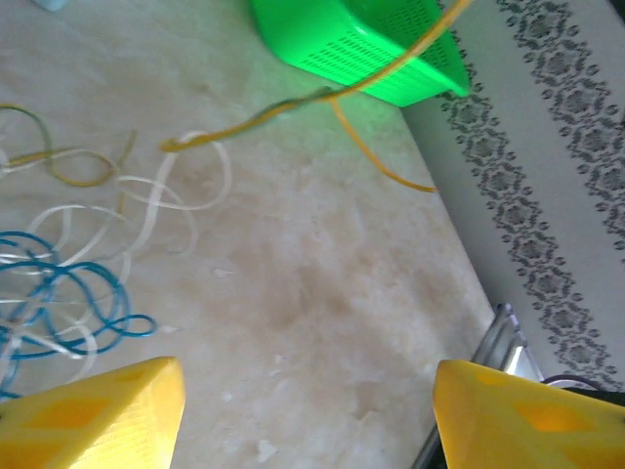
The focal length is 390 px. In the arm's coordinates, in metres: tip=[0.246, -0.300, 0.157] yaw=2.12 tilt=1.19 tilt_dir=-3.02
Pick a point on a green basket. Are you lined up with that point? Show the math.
Green basket: pixel (361, 39)
Where the gripper would land if it went straight down: (92, 420)
Offset right in the picture ≈ 0.117 m
Offset up in the picture ≈ 0.335 m
Picture right, in the arm's axes = (cos(yaw), sin(yaw)) = (cos(2.12), sin(2.12)) = (-0.522, 0.853)
Picture up, in the arm's axes = (-sin(yaw), cos(yaw)) = (-0.853, -0.522)
Move = offset right × picture right + offset up × picture up = 0.117 × (-0.522, 0.853) + 0.335 × (-0.853, -0.522) = (-0.347, -0.075) m
Goal = tip + move = (0.246, -0.300) + (-0.347, -0.075) = (-0.101, -0.375) m
Length of the move = √((-0.347)² + (-0.075)²) = 0.355 m
Lined up (within 0.02 m)? 0.355 ≥ 0.02, so no
